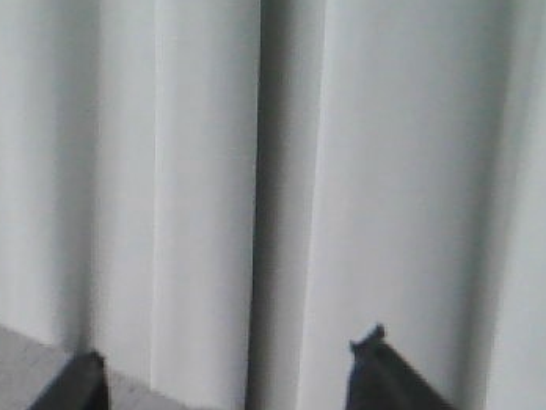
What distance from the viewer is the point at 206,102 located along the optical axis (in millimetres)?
466

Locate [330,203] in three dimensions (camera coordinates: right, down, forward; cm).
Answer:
(3.3, -0.1, 44.6)

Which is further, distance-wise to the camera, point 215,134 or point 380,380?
point 215,134

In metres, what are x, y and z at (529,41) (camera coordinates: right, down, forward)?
(0.133, -0.085, 0.407)

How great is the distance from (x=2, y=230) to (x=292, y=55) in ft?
0.92

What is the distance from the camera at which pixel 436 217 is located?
0.44 metres

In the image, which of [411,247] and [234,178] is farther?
[234,178]

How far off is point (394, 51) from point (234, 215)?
0.15 m

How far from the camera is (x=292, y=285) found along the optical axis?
1.678 ft

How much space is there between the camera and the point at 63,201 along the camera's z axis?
22.79 inches

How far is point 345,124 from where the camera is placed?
1.402 ft

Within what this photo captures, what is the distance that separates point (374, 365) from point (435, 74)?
0.33 metres

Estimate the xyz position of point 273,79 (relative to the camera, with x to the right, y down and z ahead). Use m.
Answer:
(0.000, -0.080, 0.486)

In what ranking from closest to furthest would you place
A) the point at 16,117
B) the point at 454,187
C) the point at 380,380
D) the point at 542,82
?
the point at 380,380 → the point at 542,82 → the point at 454,187 → the point at 16,117

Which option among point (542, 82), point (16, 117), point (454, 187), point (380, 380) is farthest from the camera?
point (16, 117)

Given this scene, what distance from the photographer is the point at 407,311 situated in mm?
455

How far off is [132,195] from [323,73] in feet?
0.68

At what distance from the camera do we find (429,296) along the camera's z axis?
0.45 meters

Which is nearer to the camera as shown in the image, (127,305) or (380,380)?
(380,380)

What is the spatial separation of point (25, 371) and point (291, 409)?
0.622 feet

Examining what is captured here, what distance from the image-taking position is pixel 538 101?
1.302ft

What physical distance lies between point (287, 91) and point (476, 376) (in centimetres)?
20.5

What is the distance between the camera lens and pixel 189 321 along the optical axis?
1.705 ft
